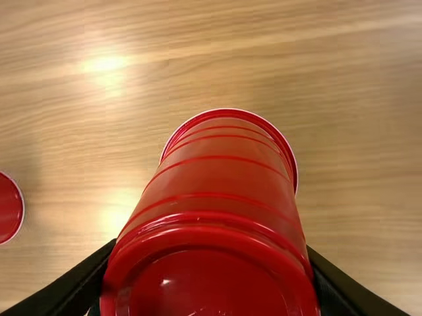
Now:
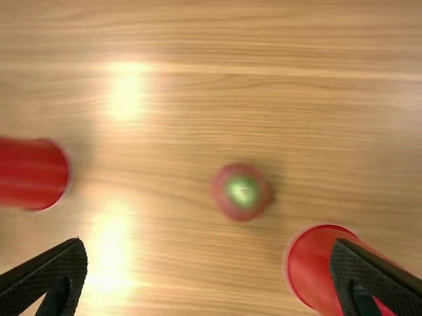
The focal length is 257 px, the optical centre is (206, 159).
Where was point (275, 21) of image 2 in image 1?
out of view
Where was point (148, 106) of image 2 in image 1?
[84, 115]
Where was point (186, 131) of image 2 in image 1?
[130, 135]
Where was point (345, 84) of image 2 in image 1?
[298, 48]
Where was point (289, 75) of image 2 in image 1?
[232, 49]
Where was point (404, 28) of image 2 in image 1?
out of view
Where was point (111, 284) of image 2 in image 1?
hidden
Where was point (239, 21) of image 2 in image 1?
out of view
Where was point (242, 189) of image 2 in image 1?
moved
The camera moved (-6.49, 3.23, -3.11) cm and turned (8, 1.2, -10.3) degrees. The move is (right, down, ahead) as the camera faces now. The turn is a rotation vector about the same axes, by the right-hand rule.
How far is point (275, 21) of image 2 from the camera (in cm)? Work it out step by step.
In image 1: out of view, so can't triangulate
Depth ≈ 33.4 cm
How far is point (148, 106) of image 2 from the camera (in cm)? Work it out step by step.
In image 1: (84, 115)
Lens distortion: small
Without the rotation = (84, 115) rotated by (-8, -1.2, 10.3) degrees = (86, 130)
Shift in x = 86 - 148 = -62 px
Pixels from centre = 86 - 206 = -120 px
Depth = (focal length · move right - pixels from centre · move ahead) / shift = (257 · (-6.49) - (-120) · (-3.11)) / (-62) = (-1667.93 - 373.2) / (-62) = -2041.13 / (-62) = 32.9 cm
